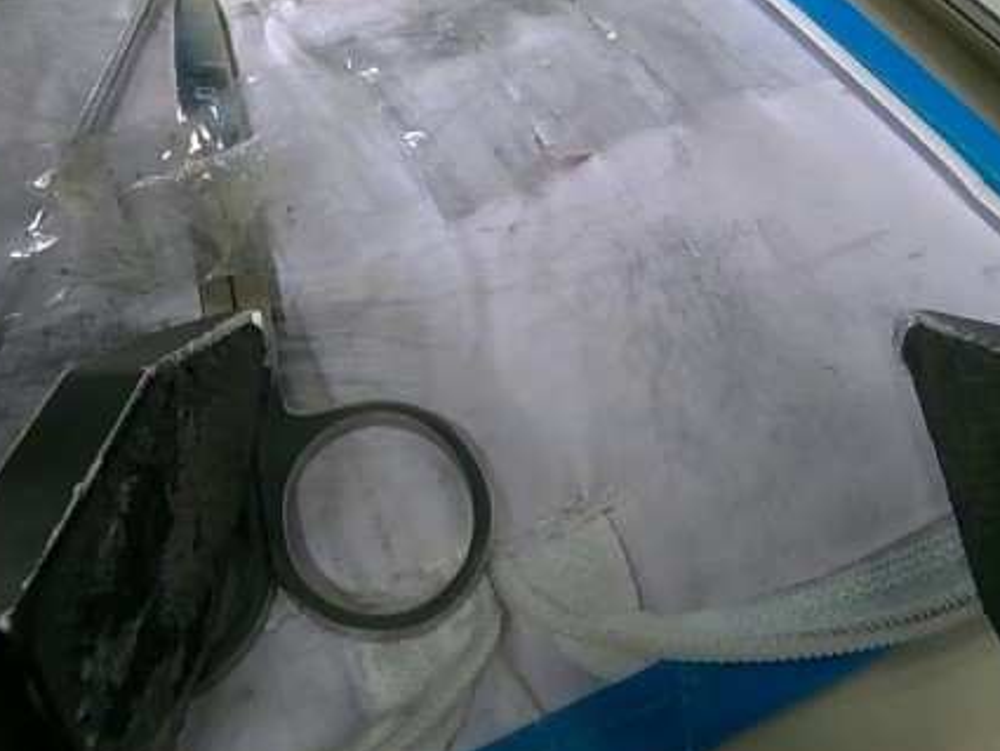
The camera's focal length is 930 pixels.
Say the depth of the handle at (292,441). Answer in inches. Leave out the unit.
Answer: 3.8
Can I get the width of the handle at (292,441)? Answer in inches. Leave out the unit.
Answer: 0.9
